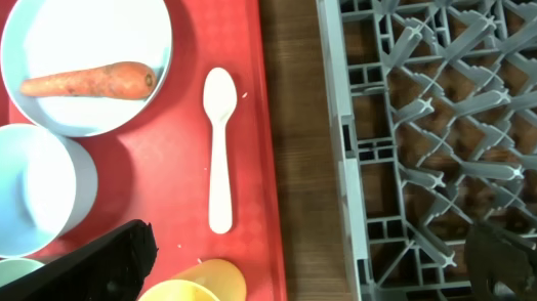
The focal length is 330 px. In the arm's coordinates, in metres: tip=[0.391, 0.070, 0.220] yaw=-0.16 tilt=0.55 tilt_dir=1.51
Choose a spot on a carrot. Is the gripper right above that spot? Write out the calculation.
Carrot: at (122, 80)
Going straight down, the gripper lands at: (321, 181)
Offset right in the image: about -0.183 m
Offset up in the image: about 0.091 m
Image right, in the arm's axes = (cos(yaw), sin(yaw)) = (cos(-0.16), sin(-0.16)) = (0.987, -0.159)
Image up, in the arm's axes = (-sin(yaw), cos(yaw)) = (0.159, 0.987)
Move = offset right * image right + offset up * image up = -0.183 * (0.987, -0.159) + 0.091 * (0.159, 0.987) = (-0.166, 0.119) m
Target = tip + move = (0.391, 0.070) + (-0.166, 0.119) = (0.225, 0.189) m
Length of the move = sqrt((-0.166)^2 + 0.119^2) = 0.204 m
Lined up (within 0.02 m)? 0.204 >= 0.02, so no
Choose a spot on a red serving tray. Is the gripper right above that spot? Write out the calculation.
Red serving tray: at (152, 156)
Going straight down, the gripper lands at: (321, 181)
Offset right in the image: about -0.171 m
Offset up in the image: about 0.022 m
Image right, in the arm's axes = (cos(yaw), sin(yaw)) = (cos(-0.16), sin(-0.16)) = (0.987, -0.159)
Image up, in the arm's axes = (-sin(yaw), cos(yaw)) = (0.159, 0.987)
Move = offset right * image right + offset up * image up = -0.171 * (0.987, -0.159) + 0.022 * (0.159, 0.987) = (-0.165, 0.049) m
Target = tip + move = (0.391, 0.070) + (-0.165, 0.049) = (0.226, 0.119) m
Length of the move = sqrt((-0.165)^2 + 0.049^2) = 0.172 m
Lined up (within 0.02 m)? 0.172 >= 0.02, so no
